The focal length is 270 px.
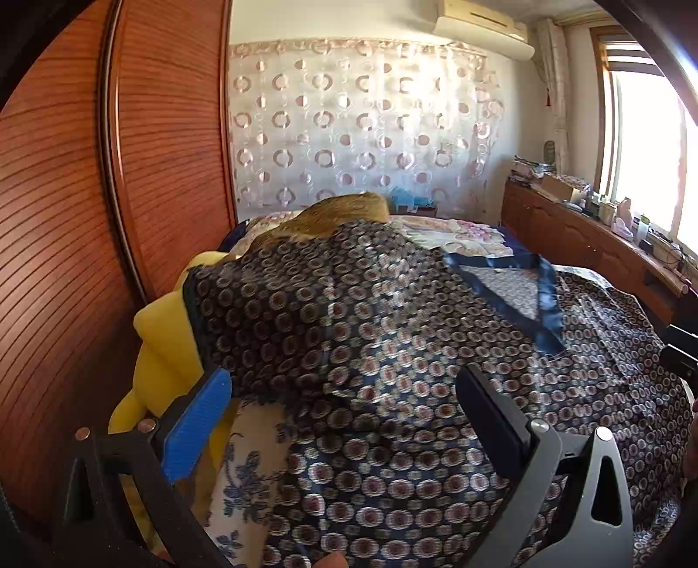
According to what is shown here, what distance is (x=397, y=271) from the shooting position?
0.935 ft

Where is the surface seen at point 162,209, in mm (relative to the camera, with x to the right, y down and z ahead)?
(-534, -248, 639)

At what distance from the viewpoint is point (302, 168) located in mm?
1915

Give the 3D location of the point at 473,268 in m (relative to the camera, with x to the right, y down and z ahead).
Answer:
(0.214, -0.042, 0.403)

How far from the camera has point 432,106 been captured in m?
1.622

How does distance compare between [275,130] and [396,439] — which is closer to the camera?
[396,439]

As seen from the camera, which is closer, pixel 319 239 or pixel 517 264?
pixel 319 239

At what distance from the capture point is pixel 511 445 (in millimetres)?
60

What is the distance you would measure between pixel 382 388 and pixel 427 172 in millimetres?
2140

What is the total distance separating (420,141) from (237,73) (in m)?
1.555

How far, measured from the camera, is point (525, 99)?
1460 mm

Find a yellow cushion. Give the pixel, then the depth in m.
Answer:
(162, 345), 0.318 m

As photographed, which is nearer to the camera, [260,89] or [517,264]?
[517,264]

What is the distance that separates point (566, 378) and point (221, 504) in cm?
33.6

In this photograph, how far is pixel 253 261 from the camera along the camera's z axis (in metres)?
0.287

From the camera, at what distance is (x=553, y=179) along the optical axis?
1384mm

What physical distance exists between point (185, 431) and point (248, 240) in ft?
3.700

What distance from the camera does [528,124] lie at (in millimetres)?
1595
